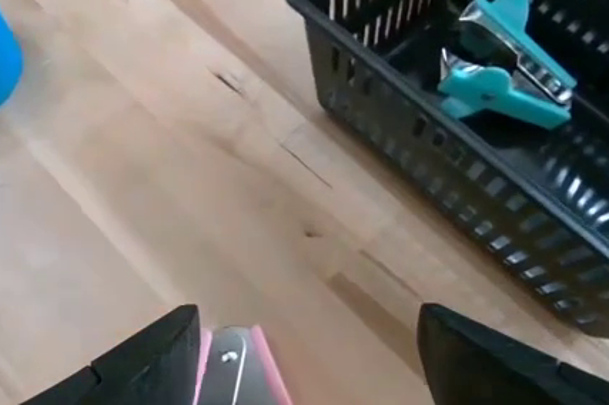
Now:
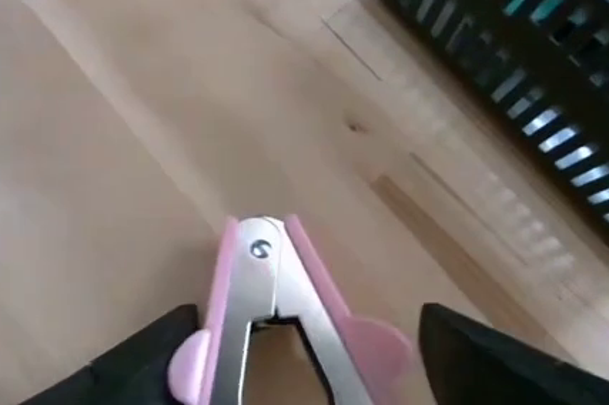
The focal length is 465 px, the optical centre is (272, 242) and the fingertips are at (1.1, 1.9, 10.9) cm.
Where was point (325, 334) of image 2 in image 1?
out of view
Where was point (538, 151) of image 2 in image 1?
[475, 234]
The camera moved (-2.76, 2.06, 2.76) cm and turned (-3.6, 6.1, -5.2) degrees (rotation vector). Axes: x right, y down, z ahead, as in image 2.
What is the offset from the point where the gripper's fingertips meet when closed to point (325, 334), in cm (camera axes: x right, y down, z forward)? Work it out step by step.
Match in image 1: out of view, so can't triangulate
Depth ≈ 9.0 cm
Right of the camera = (x − centre x) × depth ÷ focal length = (325 − 272) × 9.0 ÷ 465 = 1.0 cm
Down from the camera = (y − centre y) × depth ÷ focal length = (334 − 242) × 9.0 ÷ 465 = 1.8 cm
From the fingertips = (right, down, depth) − fingertips = (1.0, 1.8, 9.0) − (1.1, 1.9, 10.9) = (-0.1, -0.1, -1.9) cm
Is that point where the fingertips would close? yes
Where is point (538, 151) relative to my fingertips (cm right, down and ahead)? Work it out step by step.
Match in image 1: (475, 234)
Lens distortion: small
Without the rotation = (475, 234) rotated by (3.6, -6.1, 5.2) degrees = (420, 221)
Shift in x = 420 − 538 = -118 px
Pixels from centre = 420 − 272 = 148 px
Depth = (focal length × move right − pixels from centre × move ahead) ÷ shift = (465 × (-2.76) − 148 × 2.76) ÷ (-118) = (-1283.4 − 408.48) ÷ (-118) = -1691.88 ÷ (-118) = 14.3 cm
Right of the camera = (x − centre x) × depth ÷ focal length = (538 − 272) × 14.3 ÷ 465 = 8.2 cm
Down from the camera = (y − centre y) × depth ÷ focal length = (151 − 242) × 14.3 ÷ 465 = -2.8 cm
From the fingertips = (right, down, depth) − fingertips = (8.2, -2.8, 14.3) − (1.1, 1.9, 10.9) = (7.1, -4.7, 3.4) cm
Is that point where the fingertips would close? no
